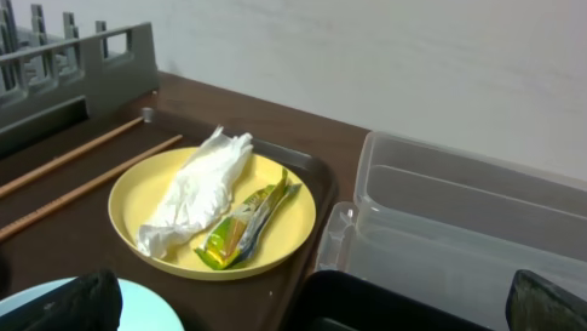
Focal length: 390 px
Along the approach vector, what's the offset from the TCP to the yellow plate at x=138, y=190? 25.4 cm
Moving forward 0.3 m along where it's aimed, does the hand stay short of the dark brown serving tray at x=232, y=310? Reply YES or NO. NO
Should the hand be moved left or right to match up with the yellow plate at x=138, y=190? left
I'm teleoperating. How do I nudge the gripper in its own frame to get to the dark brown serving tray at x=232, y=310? left: 5.6 cm, down: 14.9 cm and forward: 14.3 cm
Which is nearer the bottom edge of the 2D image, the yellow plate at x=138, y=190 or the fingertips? the fingertips
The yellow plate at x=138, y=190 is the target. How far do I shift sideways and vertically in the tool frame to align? left: 16.4 cm and down: 11.1 cm
